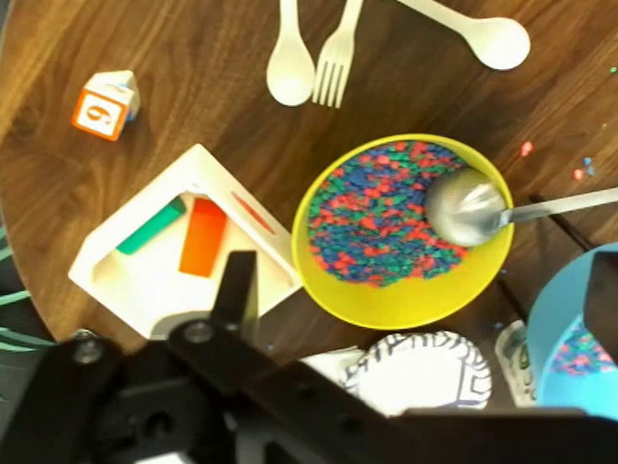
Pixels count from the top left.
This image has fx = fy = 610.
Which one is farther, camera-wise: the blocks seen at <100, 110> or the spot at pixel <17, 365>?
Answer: The spot at pixel <17, 365> is further away.
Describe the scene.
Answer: A yellow bowl of small red, blue and green pieces sits on a brown wood-grain table with a metal spoon resting in it. Around it are pale utensils, a cube marked with a number, a pale open box holding a green and an orange block, and a blue container with more colorful pieces. Dark gripper parts cover much of the bottom of the view.
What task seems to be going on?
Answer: Scooping small colorful pieces between containers
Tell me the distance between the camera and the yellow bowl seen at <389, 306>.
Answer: Estimated at 0.538 m.
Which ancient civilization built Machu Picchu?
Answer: The Inca built Machu Picchu in the 15th century.
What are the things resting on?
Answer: They are on a brown table with a wood-grain surface.
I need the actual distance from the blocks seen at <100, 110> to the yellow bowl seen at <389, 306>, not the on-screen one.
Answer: Around 0.287 m.
